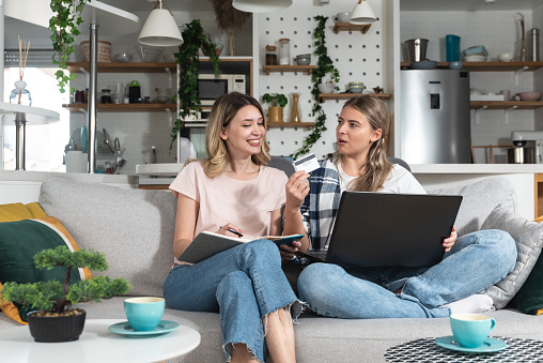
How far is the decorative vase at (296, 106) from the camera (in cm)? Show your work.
Edges: (295, 93), (295, 122)
Actual span ≈ 28.9 cm
Apparent span = 122 − 93 = 29 px
Focal length ≈ 620 px
Distance from the camera = focal length × actual span / apparent span = 620 × 28.9 / 29 = 617.9 cm
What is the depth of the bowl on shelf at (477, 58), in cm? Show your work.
Edges: (463, 58), (487, 58)
Actual span ≈ 25.0 cm
Apparent span = 487 − 463 = 24 px
Distance from the camera = focal length × actual span / apparent span = 620 × 25.0 / 24 = 645.8 cm
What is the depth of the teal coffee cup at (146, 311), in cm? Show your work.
Edges: (123, 307), (164, 307)
Actual span ≈ 8.6 cm
Apparent span = 164 − 123 = 41 px
Distance from the camera = focal length × actual span / apparent span = 620 × 8.6 / 41 = 130.0 cm
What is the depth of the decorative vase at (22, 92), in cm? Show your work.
Edges: (20, 80), (20, 104)
Actual span ≈ 13.9 cm
Apparent span = 104 − 80 = 24 px
Distance from the camera = focal length × actual span / apparent span = 620 × 13.9 / 24 = 359.1 cm
